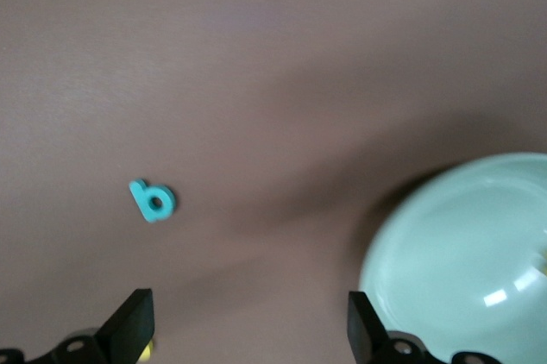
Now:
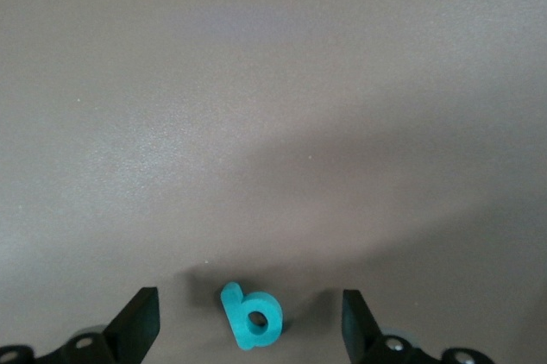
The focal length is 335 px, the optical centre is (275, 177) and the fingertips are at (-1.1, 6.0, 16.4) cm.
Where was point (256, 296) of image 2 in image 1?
[154, 185]
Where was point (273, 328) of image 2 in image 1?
[168, 207]
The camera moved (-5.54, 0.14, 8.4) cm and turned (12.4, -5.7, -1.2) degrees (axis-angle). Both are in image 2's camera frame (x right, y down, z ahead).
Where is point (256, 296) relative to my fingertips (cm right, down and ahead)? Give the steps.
In image 1: (154, 185)
Lens distortion: small
Without the rotation = (154, 185) rotated by (-12.4, 5.7, 1.2) degrees = (187, 256)
Parallax in x = 187 - 256 = -69 px
Pixels from centre = 187 - 275 = -88 px
Depth = (focal length · move right - pixels from centre · move ahead) / parallax = (335 · (-5.54) - (-88) · 8.4) / (-69) = (-1855.9 - (-739.2)) / (-69) = -1116.7 / (-69) = 16.2 cm
Right of the camera = (x - centre x) · depth / focal length = (256 - 275) · 16.2 / 335 = -0.9 cm
Down from the camera = (y - centre y) · depth / focal length = (296 - 177) · 16.2 / 335 = 5.8 cm
From the fingertips = (right, down, depth) - fingertips = (-0.9, 5.8, 16.2) - (-1.1, 6.0, 16.4) = (0.2, -0.2, -0.2) cm
If I closed now, would that point be between the fingertips? yes
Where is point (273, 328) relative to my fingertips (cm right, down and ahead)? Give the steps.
In image 1: (168, 207)
Lens distortion: small
Without the rotation = (168, 207) rotated by (-12.4, 5.7, 1.2) degrees = (199, 279)
Parallax in x = 199 - 273 = -74 px
Pixels from centre = 199 - 275 = -76 px
Depth = (focal length · move right - pixels from centre · move ahead) / parallax = (335 · (-5.54) - (-76) · 8.4) / (-74) = (-1855.9 - (-638.4)) / (-74) = -1217.5 / (-74) = 16.5 cm
Right of the camera = (x - centre x) · depth / focal length = (273 - 275) · 16.5 / 335 = -0.1 cm
Down from the camera = (y - centre y) · depth / focal length = (328 - 177) · 16.5 / 335 = 7.4 cm
From the fingertips = (right, down, depth) - fingertips = (-0.1, 7.4, 16.5) - (-1.1, 6.0, 16.4) = (1.0, 1.4, 0.1) cm
If I closed now, would that point be between the fingertips? maybe
